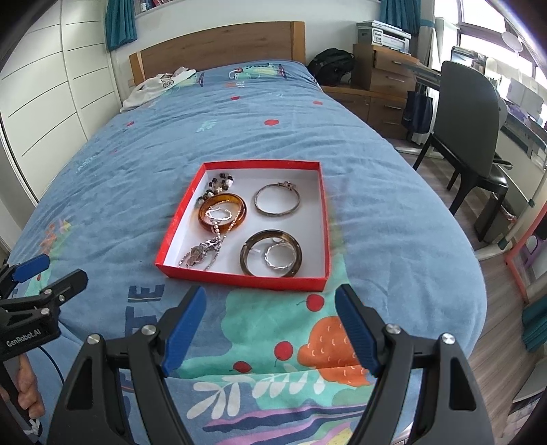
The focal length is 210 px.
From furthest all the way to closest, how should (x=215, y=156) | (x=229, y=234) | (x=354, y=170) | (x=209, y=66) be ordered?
(x=209, y=66)
(x=215, y=156)
(x=354, y=170)
(x=229, y=234)

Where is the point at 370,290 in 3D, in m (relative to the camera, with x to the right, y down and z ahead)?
(0.113, 0.068, 0.213)

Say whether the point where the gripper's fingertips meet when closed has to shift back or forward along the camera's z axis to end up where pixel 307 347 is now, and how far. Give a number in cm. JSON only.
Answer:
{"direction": "forward", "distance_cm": 5.7}

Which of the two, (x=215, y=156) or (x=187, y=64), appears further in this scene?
(x=187, y=64)

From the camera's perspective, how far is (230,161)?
1.118 feet

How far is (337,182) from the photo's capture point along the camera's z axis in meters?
0.336

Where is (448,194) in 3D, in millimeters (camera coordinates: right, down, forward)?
(1241, -255, 1057)

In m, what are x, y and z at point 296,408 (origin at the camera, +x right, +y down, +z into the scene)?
(0.020, 0.139, 0.120)

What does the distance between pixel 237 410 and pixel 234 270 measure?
0.546 ft

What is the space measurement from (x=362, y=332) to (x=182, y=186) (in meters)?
0.365

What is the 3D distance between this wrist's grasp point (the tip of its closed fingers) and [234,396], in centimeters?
10.4

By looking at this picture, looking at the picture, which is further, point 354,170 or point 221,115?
point 221,115

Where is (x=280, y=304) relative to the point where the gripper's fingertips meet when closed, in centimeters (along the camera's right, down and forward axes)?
(0.9, 4.3, 8.8)

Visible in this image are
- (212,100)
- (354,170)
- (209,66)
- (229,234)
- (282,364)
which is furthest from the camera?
(209,66)

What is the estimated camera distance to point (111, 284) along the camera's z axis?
0.242 m

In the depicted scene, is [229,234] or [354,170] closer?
[229,234]

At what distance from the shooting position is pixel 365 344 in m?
0.070

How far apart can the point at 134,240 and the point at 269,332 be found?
0.828 feet

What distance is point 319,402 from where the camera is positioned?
0.123 m

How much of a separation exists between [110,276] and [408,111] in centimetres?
186.7

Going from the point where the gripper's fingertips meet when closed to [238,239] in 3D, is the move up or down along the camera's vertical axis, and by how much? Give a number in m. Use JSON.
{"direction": "up", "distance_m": 0.024}

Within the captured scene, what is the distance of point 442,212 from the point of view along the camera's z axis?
290 mm

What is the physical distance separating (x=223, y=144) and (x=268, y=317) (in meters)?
0.405

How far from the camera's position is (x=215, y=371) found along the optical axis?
17.9cm

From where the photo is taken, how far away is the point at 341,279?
22.9cm

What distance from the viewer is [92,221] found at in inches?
13.09

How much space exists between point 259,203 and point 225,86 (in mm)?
1086
